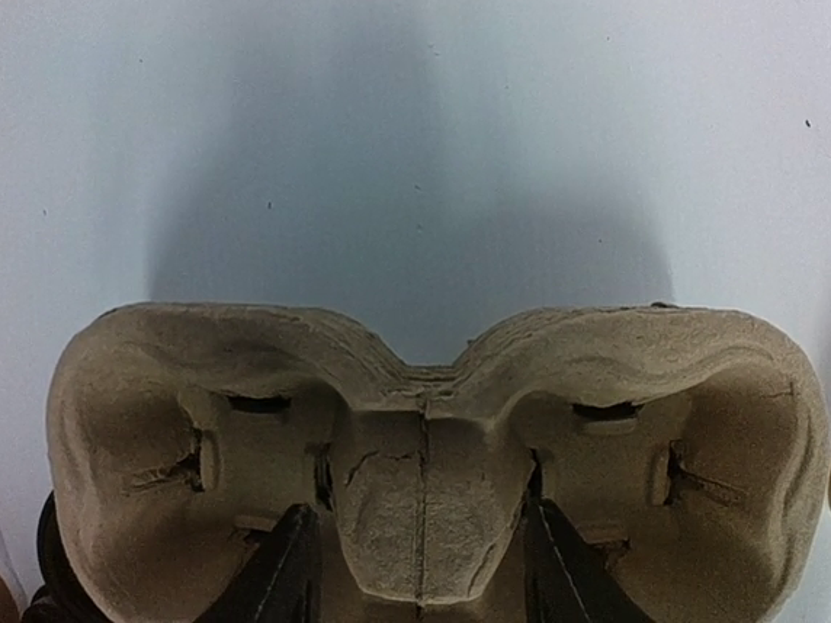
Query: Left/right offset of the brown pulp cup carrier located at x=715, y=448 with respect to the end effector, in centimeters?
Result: Right 8 centimeters.
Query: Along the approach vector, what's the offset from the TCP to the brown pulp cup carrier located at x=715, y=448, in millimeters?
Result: 24 millimeters.
